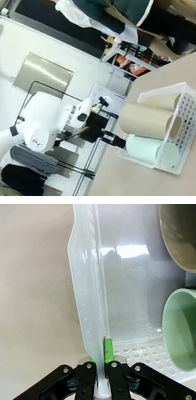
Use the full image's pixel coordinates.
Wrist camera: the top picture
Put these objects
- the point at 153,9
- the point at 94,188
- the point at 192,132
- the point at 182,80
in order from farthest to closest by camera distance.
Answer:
the point at 153,9 → the point at 94,188 → the point at 182,80 → the point at 192,132

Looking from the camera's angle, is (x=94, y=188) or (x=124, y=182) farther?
(x=94, y=188)

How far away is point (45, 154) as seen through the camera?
4268 millimetres

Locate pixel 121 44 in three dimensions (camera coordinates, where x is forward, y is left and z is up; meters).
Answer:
(3.329, -0.271, 0.623)

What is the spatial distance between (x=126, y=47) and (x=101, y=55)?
1323mm

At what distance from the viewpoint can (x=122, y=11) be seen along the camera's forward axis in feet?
7.028

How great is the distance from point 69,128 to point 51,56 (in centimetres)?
386.1

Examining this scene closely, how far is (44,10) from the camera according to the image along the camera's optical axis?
463.7 cm

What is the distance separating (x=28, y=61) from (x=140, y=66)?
1.830 meters

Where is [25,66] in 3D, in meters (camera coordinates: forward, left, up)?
(4.458, 1.133, 0.516)

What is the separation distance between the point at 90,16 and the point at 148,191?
174.0 centimetres

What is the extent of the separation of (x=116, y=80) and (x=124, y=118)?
13.079 ft

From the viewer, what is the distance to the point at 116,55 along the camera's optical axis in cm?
372.8

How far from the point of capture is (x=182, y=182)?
23.85 inches

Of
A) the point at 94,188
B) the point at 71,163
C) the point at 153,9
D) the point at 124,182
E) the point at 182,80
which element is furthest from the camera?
the point at 71,163

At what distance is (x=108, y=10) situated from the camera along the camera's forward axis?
2200 mm

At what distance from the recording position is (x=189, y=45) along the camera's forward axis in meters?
3.165

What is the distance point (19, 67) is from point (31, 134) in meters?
3.823

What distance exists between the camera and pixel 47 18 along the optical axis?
4629mm

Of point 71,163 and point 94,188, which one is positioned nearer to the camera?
point 94,188

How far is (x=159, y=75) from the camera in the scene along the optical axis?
1060 millimetres

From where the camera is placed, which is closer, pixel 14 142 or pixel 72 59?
pixel 14 142

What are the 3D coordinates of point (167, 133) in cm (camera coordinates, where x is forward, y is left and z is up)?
(61.8, -15.2, -7.6)
